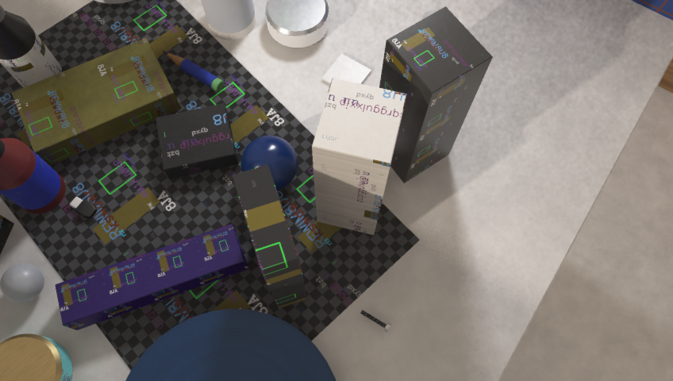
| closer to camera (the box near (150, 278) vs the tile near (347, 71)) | The box |
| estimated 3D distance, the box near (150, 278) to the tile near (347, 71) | 36 centimeters |
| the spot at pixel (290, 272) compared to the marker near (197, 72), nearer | The spot at pixel (290, 272) |
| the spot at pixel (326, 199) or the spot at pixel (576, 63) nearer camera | The spot at pixel (326, 199) |
